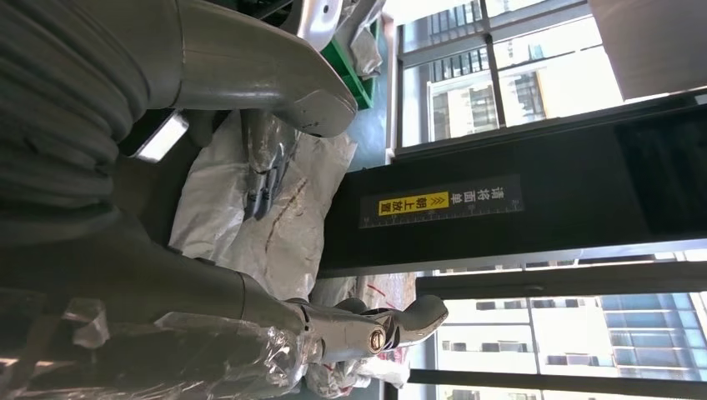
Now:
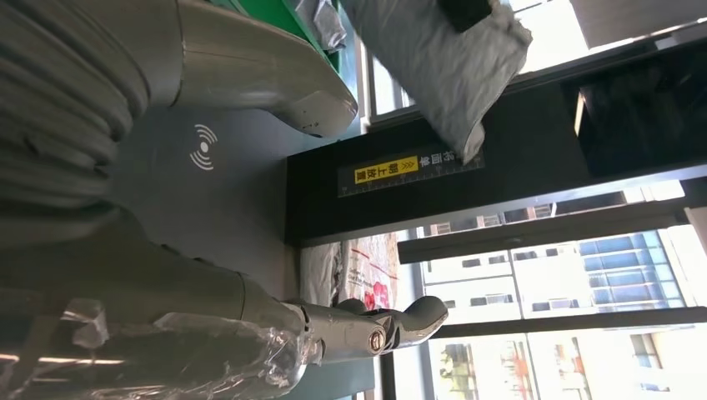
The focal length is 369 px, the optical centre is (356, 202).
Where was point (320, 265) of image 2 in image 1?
[332, 298]
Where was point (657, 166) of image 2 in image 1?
out of view
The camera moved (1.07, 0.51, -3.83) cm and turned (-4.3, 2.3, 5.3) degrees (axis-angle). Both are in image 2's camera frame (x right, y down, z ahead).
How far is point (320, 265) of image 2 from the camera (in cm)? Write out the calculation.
Match in image 1: (332, 298)
Lens distortion: small
Without the rotation = (332, 298) rotated by (4.3, -2.3, -5.3) degrees = (325, 272)
Disparity in y = 272 − 265 = 7 px, too small to triangulate
Estimated depth ≈ 55.4 cm
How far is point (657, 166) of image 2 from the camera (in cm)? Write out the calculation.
Match in image 1: out of view, so can't triangulate
Estimated depth ≈ 38.6 cm
